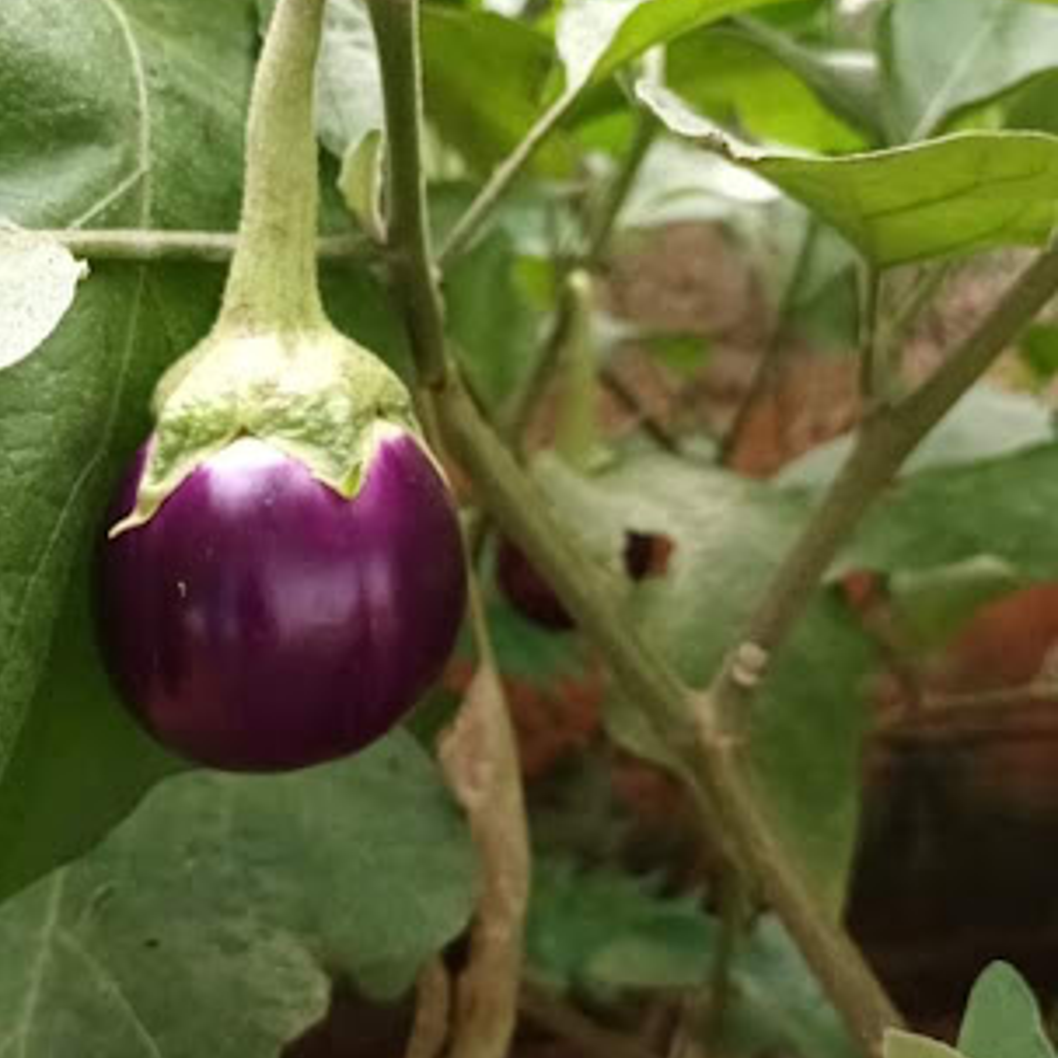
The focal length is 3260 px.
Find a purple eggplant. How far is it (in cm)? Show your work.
Location: (281, 605)
Endpoints: (109, 661), (462, 542)
Size in pixels = sqrt((462 - 109)^2 + (661 - 542)^2) = 373 px
Real size ≈ 5.2 cm
Depth = focal length * real size / size in pixels = 3260 * 5.2 / 373 = 45.4 cm
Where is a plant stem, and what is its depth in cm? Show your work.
Location: (668, 721)
Endpoints: (445, 385), (885, 1028)
Size in pixels = sqrt((885 - 445)^2 + (1028 - 385)^2) = 779 px
Real size ≈ 13.9 cm
Depth = focal length * real size / size in pixels = 3260 * 13.9 / 779 = 58.2 cm
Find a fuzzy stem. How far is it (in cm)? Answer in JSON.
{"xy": [284, 151], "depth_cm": 47.5}
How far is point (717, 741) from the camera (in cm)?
58.4
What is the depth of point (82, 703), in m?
0.49
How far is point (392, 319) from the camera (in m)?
0.54
